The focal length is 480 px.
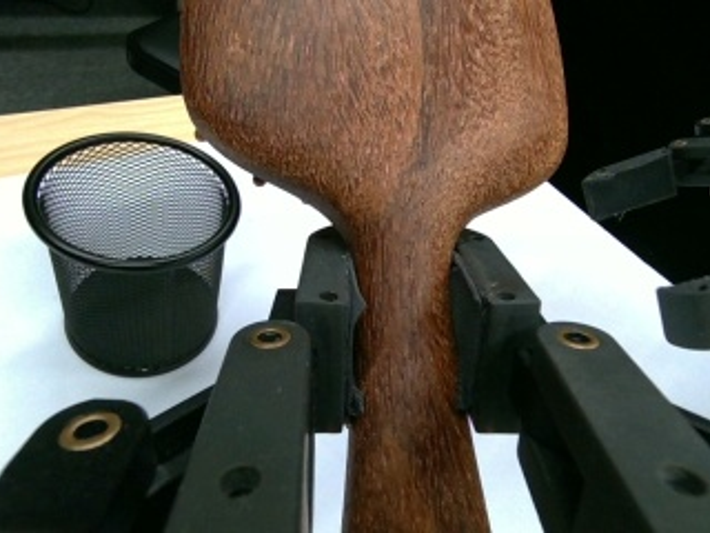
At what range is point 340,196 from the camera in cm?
8.4

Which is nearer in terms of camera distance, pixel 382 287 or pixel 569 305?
pixel 382 287

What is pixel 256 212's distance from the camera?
0.374 m

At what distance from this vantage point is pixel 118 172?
24.5 cm

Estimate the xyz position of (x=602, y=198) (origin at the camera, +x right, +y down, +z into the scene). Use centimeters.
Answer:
(12.4, -3.4, 23.8)

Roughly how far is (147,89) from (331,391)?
1.685 m

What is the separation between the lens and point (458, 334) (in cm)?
8.1

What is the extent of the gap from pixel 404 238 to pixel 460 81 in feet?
0.100

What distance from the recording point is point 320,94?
0.082 meters

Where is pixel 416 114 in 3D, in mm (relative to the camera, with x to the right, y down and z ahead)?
(11, -27, 84)

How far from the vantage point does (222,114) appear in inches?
3.28

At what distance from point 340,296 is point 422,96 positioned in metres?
0.038

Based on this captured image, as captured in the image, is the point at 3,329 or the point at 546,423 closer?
the point at 546,423

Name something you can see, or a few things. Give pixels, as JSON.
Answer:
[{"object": "mesh cup", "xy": [132, 254]}]

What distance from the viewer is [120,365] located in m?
0.258

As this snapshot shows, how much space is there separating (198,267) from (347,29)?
6.26 inches

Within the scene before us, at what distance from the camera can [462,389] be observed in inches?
3.07

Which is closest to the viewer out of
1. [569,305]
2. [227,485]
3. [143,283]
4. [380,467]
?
[227,485]
